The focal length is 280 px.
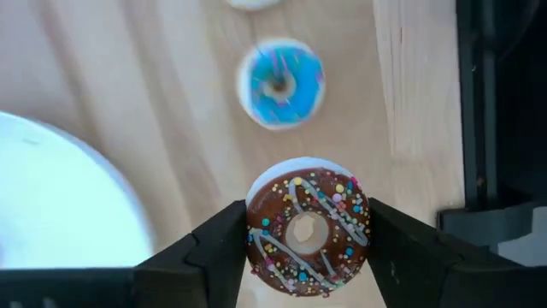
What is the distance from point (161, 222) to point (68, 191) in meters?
0.064

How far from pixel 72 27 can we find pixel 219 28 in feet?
0.283

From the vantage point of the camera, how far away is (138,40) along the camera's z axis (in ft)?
0.526

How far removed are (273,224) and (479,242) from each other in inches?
6.53

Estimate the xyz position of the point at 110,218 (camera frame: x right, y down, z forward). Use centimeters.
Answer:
(-11.2, 4.2, 18.5)

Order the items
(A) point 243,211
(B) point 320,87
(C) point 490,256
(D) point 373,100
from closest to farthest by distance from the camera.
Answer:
(C) point 490,256 → (A) point 243,211 → (B) point 320,87 → (D) point 373,100

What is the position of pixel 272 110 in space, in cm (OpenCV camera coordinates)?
(-0.2, -2.6, 15.2)

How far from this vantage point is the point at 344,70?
0.162m

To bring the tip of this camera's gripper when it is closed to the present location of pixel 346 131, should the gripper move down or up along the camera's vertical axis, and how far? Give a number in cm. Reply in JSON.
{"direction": "up", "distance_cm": 3.5}

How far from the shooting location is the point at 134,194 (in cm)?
18.3

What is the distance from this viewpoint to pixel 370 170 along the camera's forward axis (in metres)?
0.178

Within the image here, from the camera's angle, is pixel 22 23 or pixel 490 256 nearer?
pixel 490 256

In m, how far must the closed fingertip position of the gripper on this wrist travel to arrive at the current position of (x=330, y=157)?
0.074

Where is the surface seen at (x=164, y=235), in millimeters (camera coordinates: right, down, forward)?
(-79, 56, 196)

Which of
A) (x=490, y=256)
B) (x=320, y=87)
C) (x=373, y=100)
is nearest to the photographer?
(x=490, y=256)

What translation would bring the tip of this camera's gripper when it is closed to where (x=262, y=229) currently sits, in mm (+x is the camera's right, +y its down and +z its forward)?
(-14, 4, -20)

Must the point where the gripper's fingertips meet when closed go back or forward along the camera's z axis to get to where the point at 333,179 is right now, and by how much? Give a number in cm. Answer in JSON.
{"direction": "back", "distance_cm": 2.2}

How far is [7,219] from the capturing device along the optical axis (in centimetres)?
19.2

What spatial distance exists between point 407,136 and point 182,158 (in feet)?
0.471

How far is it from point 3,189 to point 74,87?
0.296ft

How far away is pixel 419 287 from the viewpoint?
0.067 m

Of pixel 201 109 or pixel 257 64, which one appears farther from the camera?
pixel 201 109

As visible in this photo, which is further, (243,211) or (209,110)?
(209,110)

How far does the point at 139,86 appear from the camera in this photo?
16.8 cm

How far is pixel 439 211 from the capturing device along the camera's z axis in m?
0.184

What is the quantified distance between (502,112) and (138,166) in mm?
232

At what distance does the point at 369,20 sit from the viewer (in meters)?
0.154
